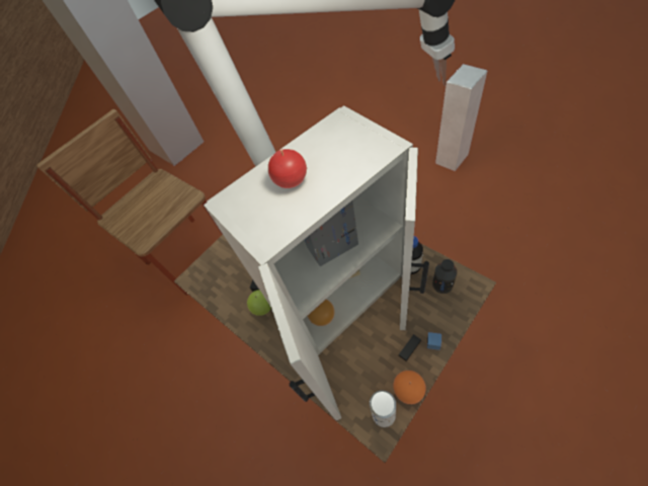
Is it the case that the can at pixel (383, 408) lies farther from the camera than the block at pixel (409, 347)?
No.
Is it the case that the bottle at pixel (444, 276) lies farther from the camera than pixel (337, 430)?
No.
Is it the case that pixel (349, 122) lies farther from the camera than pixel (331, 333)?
No.
